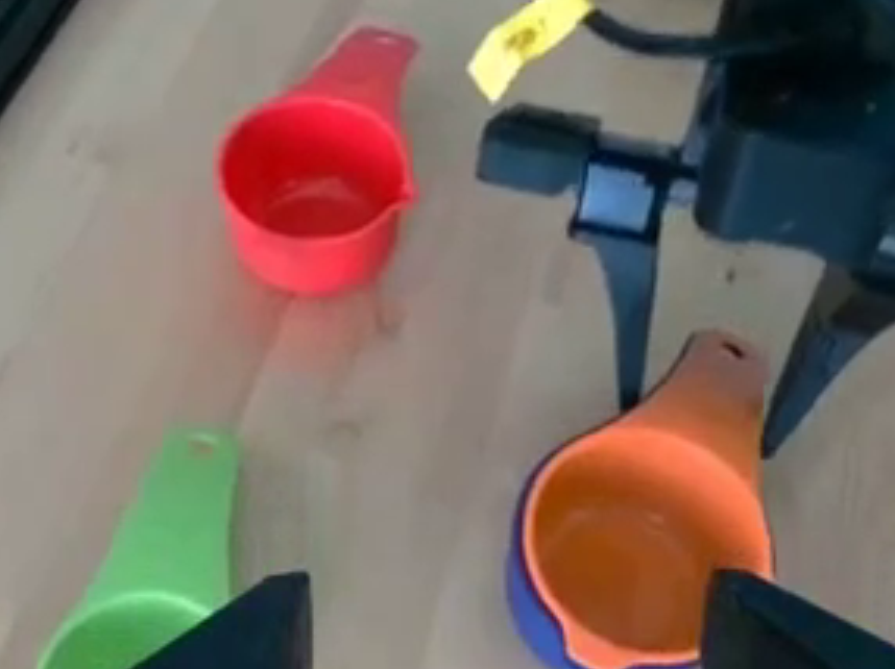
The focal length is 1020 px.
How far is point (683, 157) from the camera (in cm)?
31.0
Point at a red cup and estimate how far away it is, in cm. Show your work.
Position in the image: (320, 186)
Edges: (315, 295), (319, 64)
Apparent size = sqrt((319 - 315)^2 + (295 - 64)^2) = 231 px
Physical size ≈ 9.8 cm
Depth = focal length * physical size / apparent size = 1020 * 9.8 / 231 = 43.3 cm
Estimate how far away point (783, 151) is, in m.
0.249
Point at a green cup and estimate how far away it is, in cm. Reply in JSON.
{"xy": [158, 589], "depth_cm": 33.1}
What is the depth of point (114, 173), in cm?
45.1
